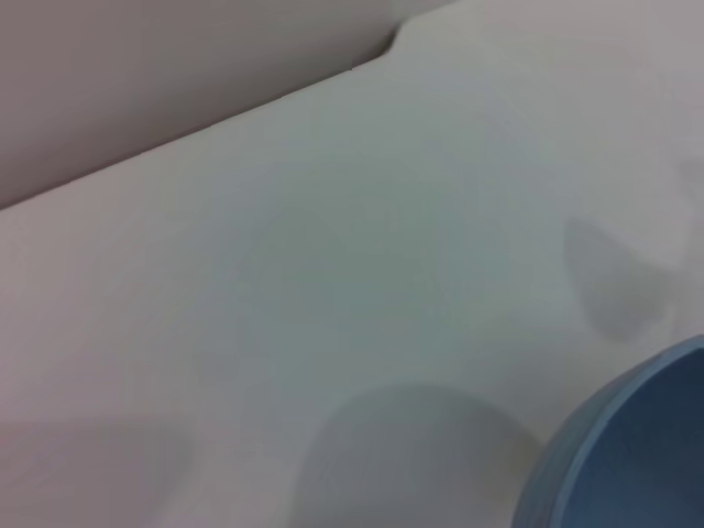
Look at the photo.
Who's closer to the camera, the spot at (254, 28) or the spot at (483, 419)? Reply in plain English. The closer one is the spot at (483, 419).
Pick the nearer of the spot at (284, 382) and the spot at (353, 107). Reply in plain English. the spot at (284, 382)
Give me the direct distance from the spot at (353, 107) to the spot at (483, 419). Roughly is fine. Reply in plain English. Roughly 228 millimetres in a straight line.
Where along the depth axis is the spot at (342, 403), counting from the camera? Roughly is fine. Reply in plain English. Roughly 324 millimetres from the viewpoint.
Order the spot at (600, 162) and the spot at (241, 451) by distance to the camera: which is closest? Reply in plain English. Looks like the spot at (241, 451).
